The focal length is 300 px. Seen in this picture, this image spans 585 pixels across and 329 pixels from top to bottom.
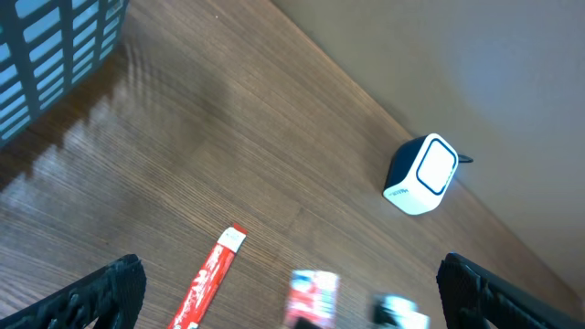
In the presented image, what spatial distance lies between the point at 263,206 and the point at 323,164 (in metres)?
0.13

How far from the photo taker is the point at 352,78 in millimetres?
567

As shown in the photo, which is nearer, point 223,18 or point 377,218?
point 223,18

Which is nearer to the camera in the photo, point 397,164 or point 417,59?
point 417,59

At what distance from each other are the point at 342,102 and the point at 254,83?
6.75 inches

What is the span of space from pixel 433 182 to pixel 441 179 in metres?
0.02

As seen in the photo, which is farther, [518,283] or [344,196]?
[518,283]

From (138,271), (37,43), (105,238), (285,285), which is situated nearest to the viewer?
(138,271)

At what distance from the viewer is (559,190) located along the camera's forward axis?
1.906 feet

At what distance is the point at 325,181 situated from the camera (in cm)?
46.5

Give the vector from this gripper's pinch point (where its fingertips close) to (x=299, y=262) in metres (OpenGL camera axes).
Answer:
(0.010, -0.099, -0.309)

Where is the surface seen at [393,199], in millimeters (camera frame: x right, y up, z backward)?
(177, -60, -522)

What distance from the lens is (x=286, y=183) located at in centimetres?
42.6

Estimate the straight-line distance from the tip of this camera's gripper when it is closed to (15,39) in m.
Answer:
0.19

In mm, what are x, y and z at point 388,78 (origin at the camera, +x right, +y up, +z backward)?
(176, 160, -542)

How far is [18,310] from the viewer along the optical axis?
0.826ft

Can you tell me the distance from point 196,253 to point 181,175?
3.67 inches

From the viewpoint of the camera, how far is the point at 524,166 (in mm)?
571

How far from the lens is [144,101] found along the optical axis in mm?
353

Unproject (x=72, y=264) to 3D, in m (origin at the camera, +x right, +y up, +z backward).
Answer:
(-0.208, -0.094, -0.278)

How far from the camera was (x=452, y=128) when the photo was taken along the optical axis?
1.867 feet

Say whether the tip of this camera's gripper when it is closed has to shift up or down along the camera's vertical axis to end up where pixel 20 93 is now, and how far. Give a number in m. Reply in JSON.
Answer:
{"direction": "up", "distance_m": 0.083}

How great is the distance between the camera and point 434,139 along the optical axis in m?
0.50

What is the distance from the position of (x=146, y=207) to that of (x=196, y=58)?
8.29 inches

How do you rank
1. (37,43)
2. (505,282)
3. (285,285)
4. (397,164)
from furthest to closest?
(397,164)
(285,285)
(37,43)
(505,282)

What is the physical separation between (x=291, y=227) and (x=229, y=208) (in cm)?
9.1

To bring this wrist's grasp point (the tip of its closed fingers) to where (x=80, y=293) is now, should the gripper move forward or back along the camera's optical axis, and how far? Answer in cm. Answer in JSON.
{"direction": "back", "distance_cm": 2.7}
